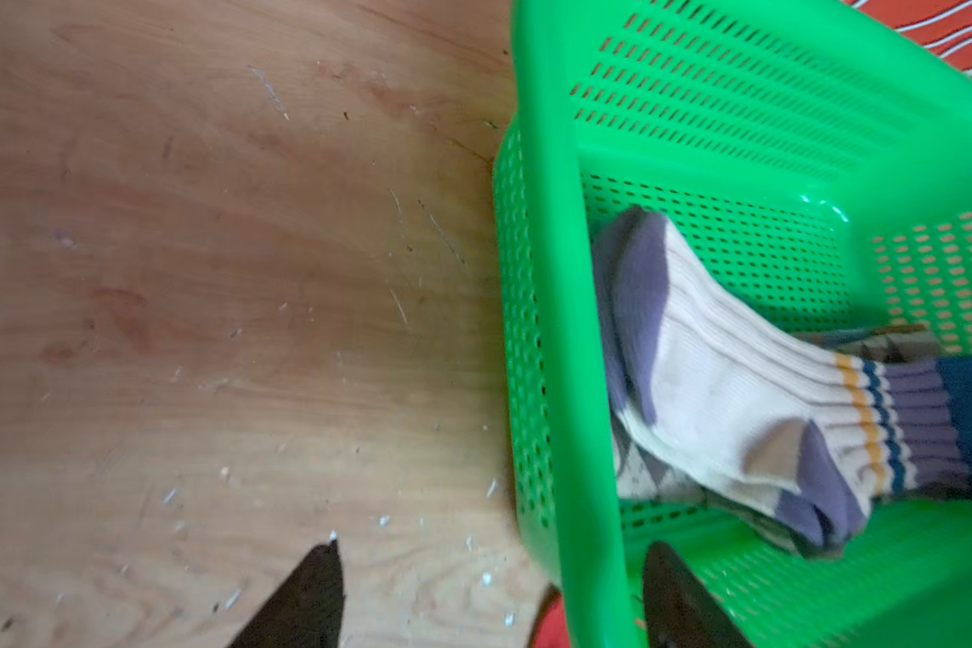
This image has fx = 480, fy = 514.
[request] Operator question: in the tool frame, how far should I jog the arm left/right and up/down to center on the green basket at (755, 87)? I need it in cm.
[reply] In the tool frame, pointing the fingers straight at the green basket at (755, 87) calls for a shift of 13.5 cm to the right and 6.9 cm up.
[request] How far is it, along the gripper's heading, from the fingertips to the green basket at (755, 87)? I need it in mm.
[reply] To be level with the green basket at (755, 87), the gripper must still advance 195 mm.
